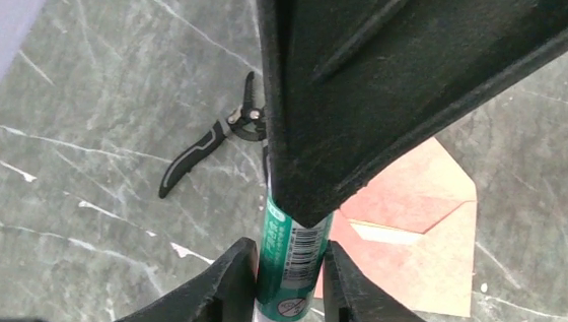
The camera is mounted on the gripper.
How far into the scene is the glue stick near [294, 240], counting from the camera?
About 4.7 inches from the camera.
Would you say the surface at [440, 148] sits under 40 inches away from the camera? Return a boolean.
True
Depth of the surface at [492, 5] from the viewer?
About 3.0 inches.
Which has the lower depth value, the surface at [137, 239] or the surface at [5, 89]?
I'd say the surface at [137, 239].
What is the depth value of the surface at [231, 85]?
19.0 inches.
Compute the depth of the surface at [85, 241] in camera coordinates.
That's 18.2 inches.
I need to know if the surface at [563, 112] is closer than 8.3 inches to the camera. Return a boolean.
False
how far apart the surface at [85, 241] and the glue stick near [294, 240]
Looks like 16.0 inches.
